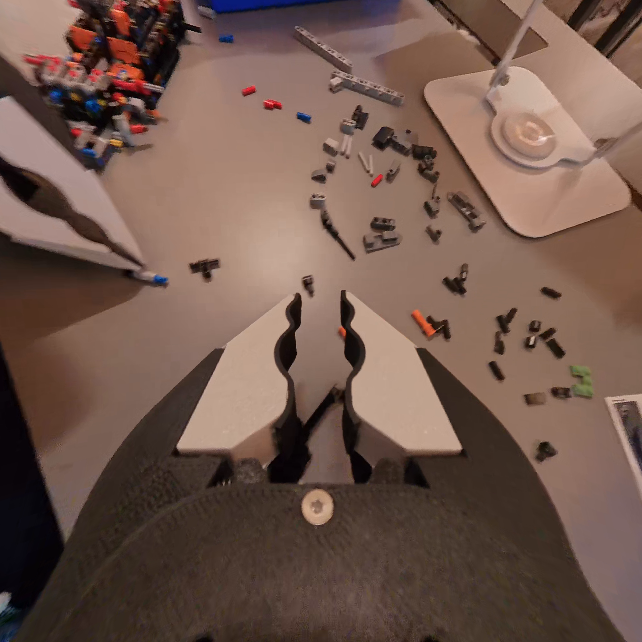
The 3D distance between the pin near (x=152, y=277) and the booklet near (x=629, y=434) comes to 40.2 centimeters.
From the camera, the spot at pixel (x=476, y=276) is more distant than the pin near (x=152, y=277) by 3.8 centimeters.
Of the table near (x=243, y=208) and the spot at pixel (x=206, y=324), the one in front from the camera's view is the spot at pixel (x=206, y=324).
